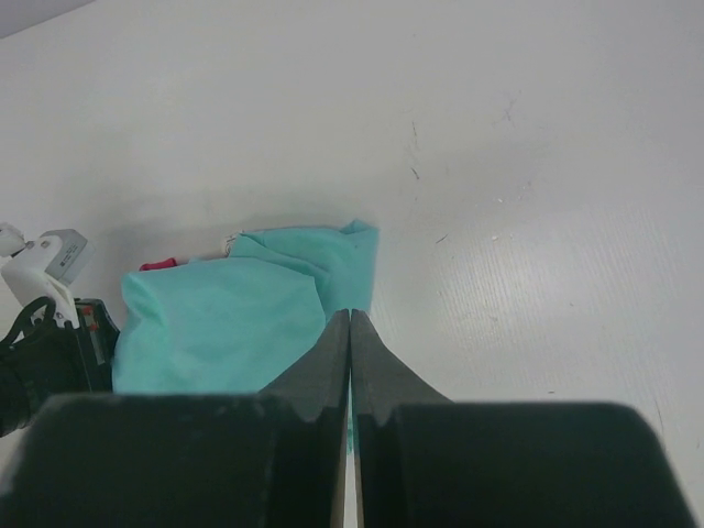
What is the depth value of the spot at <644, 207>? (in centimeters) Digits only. 38.0
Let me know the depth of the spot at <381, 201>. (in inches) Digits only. 16.5
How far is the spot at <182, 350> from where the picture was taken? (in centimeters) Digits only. 36.3
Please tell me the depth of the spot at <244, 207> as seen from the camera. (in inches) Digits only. 17.4
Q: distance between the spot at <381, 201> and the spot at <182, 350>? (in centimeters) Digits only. 22.6
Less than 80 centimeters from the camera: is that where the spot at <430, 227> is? yes
